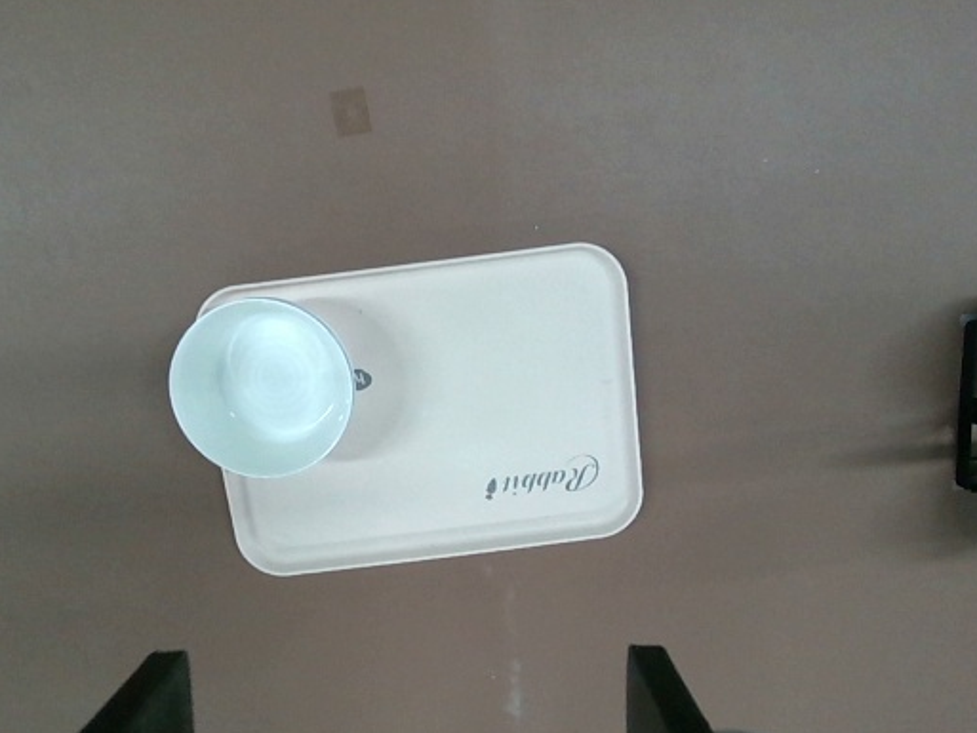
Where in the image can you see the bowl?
(265, 391)
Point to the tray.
(492, 396)
